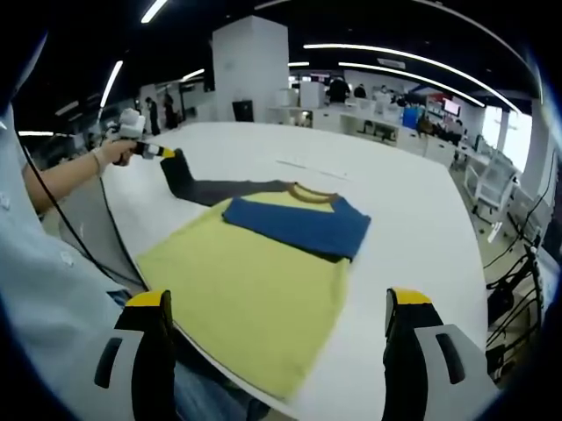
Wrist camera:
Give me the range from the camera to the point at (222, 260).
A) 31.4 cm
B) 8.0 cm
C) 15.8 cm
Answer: A) 31.4 cm
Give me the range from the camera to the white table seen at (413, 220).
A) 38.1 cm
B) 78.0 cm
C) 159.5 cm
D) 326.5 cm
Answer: A) 38.1 cm
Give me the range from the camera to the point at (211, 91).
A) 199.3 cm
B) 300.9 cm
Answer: B) 300.9 cm
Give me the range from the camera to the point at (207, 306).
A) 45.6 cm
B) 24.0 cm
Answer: B) 24.0 cm
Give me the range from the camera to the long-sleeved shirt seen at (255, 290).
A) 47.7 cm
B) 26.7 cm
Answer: B) 26.7 cm
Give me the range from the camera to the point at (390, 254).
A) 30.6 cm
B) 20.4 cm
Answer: A) 30.6 cm
